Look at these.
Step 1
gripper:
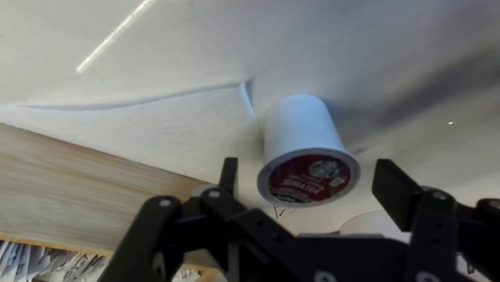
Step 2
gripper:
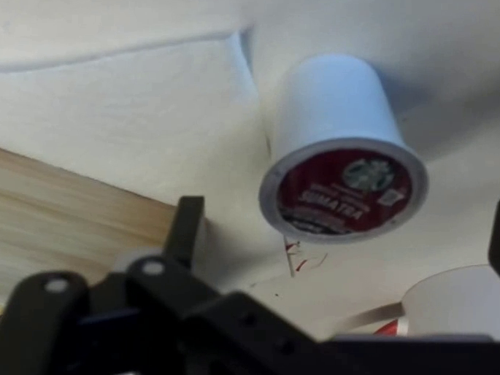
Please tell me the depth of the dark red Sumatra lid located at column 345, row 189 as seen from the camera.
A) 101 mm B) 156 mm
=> B) 156 mm
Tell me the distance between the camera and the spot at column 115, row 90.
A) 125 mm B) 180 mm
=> B) 180 mm
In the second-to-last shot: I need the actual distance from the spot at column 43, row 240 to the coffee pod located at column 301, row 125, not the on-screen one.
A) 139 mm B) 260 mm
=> A) 139 mm
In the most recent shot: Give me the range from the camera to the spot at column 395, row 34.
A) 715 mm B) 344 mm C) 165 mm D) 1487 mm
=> C) 165 mm
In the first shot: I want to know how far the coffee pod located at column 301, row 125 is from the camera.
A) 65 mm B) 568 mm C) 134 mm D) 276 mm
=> C) 134 mm
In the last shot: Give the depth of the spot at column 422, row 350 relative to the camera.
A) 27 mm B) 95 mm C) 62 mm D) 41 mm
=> B) 95 mm
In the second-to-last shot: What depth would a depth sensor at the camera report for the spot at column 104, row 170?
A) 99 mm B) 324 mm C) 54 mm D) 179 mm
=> D) 179 mm
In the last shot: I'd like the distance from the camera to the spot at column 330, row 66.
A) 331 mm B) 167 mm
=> B) 167 mm
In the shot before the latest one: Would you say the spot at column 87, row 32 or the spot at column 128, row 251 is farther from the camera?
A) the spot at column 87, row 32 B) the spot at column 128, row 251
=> A) the spot at column 87, row 32
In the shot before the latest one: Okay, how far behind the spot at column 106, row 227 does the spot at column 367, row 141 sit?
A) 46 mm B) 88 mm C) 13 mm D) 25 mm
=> D) 25 mm
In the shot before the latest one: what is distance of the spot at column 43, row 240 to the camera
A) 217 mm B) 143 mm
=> B) 143 mm
